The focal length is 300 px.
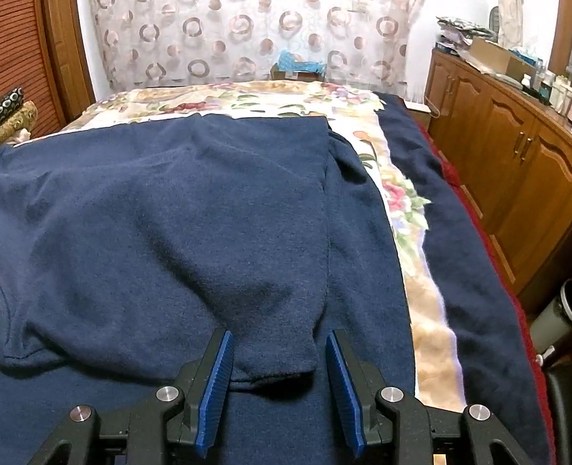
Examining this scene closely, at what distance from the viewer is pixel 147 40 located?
1622mm

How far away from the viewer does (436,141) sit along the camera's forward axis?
167.6 cm

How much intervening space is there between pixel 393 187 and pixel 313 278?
60.5 centimetres

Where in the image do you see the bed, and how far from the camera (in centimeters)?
(412, 203), 63.1 centimeters

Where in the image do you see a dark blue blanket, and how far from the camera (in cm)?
(471, 270), 48.2 cm

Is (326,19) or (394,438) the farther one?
(326,19)

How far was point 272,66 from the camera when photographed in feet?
5.843

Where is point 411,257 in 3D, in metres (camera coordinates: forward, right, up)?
(0.507, 0.221, -0.040)

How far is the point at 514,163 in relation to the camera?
0.937 meters

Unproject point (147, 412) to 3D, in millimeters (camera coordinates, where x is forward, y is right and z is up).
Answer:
(59, -34, -43)

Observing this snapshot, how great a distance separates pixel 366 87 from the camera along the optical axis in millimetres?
1748

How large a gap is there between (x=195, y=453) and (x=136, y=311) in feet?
0.261

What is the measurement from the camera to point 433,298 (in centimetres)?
43.8

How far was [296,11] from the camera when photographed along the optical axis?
1513mm

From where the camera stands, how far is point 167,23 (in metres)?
1.547

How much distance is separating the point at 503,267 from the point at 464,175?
0.547m

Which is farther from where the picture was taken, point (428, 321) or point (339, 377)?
point (428, 321)

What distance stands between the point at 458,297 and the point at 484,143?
1.093 metres

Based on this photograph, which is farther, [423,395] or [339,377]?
[423,395]
